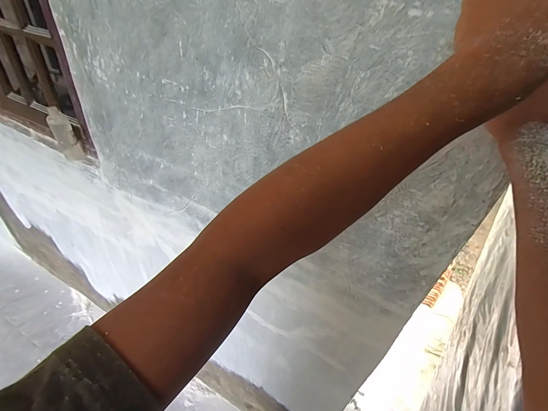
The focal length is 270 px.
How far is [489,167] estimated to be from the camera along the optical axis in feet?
1.102

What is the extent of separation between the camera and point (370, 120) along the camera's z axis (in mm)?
199

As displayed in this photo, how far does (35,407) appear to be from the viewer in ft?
0.494

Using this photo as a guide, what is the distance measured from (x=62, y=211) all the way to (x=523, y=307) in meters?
1.480

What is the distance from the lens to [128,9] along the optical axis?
18.92 inches

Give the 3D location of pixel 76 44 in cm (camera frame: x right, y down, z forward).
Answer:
(-41.1, -33.5, 57.2)

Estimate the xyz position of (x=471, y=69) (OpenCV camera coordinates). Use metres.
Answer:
(0.129, -0.089, 0.179)

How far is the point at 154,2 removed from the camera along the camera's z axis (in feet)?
1.463

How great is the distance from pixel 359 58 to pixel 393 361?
1.675 metres

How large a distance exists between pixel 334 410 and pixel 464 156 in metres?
0.857

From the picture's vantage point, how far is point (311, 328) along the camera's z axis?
67.9 cm

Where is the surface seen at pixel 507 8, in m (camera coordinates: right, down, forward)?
(0.151, -0.127, 0.177)

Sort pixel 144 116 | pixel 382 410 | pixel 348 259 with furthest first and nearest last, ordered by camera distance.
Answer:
pixel 382 410 → pixel 144 116 → pixel 348 259

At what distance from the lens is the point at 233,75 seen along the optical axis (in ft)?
1.468

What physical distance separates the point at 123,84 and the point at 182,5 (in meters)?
0.237

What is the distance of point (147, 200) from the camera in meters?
0.762

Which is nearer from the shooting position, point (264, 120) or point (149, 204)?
point (264, 120)

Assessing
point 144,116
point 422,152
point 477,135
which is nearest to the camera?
point 422,152

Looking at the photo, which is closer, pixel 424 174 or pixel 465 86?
pixel 465 86

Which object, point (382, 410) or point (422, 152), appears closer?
point (422, 152)

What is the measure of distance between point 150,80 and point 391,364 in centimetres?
174.1

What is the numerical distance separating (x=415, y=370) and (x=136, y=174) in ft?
5.566

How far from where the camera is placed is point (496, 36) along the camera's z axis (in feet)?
0.581
